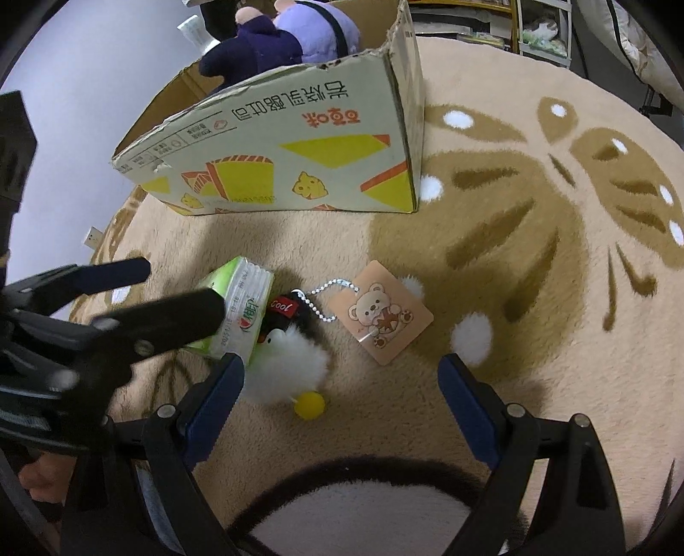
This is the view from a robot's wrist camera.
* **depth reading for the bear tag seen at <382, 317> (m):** 0.15
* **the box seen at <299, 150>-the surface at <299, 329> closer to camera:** box seen at <299, 150>
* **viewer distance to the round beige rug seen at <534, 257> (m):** 0.13
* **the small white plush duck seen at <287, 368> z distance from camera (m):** 0.15
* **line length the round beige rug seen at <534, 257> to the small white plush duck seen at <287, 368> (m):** 0.17
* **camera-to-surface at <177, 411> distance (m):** 0.07
